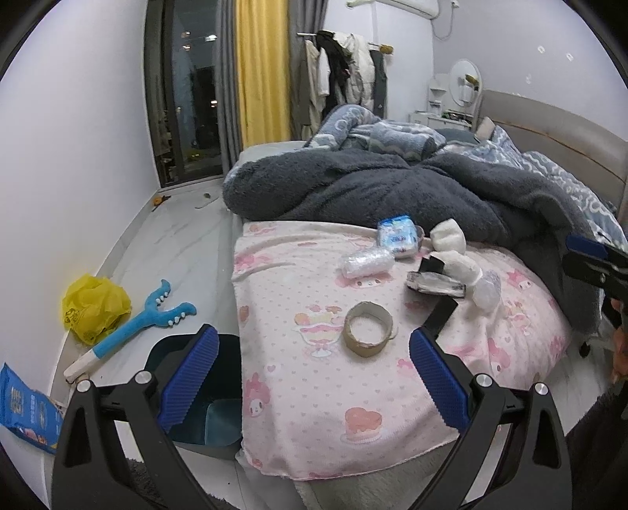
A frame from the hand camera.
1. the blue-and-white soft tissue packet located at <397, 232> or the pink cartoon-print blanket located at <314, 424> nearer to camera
The pink cartoon-print blanket, by the look of it.
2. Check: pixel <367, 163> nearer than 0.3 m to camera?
No.
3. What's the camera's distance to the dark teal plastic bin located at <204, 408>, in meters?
Depth: 0.525 m.
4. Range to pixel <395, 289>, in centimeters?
That's 27.3 cm.
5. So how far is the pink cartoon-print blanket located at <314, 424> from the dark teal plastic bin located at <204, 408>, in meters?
Close to 0.538 m.
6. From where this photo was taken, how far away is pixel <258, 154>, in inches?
The depth is 40.6 in.
